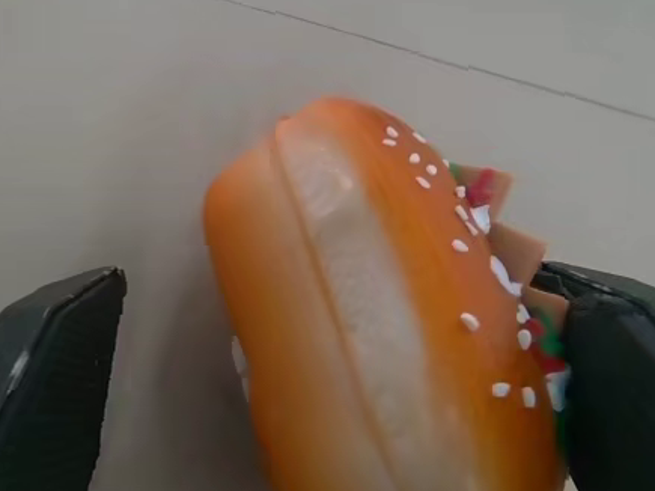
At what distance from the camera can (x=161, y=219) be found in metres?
0.121

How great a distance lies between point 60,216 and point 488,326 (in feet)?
0.282

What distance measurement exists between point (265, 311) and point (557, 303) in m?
0.043

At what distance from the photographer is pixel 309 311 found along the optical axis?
7.8 cm

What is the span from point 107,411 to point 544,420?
0.213 ft

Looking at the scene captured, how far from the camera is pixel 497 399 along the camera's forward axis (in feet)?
0.247

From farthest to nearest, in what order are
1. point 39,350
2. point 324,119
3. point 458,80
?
1. point 458,80
2. point 324,119
3. point 39,350

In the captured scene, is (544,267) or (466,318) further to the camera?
(544,267)

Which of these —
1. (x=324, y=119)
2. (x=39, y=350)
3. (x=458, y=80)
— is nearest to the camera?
(x=39, y=350)

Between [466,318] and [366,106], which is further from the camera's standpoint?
[366,106]

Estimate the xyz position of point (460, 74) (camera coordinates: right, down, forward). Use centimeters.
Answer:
(3.8, -5.0, 17.4)

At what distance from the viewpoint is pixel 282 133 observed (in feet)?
0.306

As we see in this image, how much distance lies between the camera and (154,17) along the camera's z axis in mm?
160

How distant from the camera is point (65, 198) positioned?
4.73 inches

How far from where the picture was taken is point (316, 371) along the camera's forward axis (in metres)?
0.077

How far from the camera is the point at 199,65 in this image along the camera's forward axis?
6.01 inches

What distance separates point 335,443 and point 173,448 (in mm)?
31

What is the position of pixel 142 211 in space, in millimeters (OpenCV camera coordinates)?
(-39, -7, 121)

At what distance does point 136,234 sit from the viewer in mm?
117

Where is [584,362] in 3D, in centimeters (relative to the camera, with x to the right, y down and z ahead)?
(3.4, 1.6, 8.4)

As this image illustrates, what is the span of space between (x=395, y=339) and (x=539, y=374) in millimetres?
22

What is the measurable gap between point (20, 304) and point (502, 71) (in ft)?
0.494

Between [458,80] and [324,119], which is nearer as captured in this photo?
[324,119]
